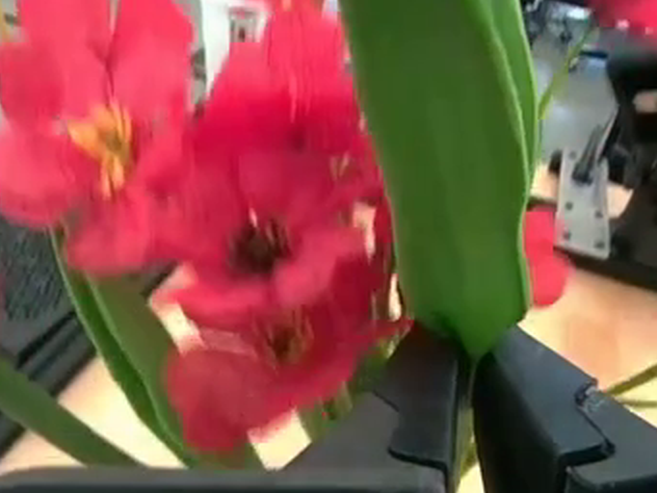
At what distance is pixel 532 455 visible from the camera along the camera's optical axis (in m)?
0.068

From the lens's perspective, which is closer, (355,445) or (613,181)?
(355,445)

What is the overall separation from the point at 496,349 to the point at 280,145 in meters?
0.049

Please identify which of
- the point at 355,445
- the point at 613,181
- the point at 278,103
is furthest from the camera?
the point at 613,181

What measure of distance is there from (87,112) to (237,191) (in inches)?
1.11

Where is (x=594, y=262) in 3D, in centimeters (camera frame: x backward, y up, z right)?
(-54.0, -1.5, 24.0)

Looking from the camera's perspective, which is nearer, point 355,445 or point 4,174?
point 355,445

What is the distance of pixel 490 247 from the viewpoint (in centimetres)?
8.6

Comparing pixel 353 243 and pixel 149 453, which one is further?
pixel 149 453

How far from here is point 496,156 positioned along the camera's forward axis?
80 millimetres

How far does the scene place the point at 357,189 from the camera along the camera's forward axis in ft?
0.344

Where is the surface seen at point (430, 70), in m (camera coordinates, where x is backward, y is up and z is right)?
(-0.077, 0.022, 0.013)

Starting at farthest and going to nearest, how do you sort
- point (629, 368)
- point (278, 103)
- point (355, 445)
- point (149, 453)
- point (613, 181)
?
point (613, 181), point (629, 368), point (149, 453), point (278, 103), point (355, 445)

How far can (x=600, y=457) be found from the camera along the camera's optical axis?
5.8 cm

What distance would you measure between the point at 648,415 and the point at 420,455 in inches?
17.23

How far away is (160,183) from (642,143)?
0.291 metres

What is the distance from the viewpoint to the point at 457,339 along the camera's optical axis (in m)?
0.091

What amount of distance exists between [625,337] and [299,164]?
1.514ft

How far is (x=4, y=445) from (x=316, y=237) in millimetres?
340

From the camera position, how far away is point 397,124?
0.265 feet

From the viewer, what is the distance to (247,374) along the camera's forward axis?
0.357 feet

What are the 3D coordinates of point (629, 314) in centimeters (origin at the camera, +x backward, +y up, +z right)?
(-50.8, -5.9, 25.7)

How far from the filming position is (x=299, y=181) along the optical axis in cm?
10.5
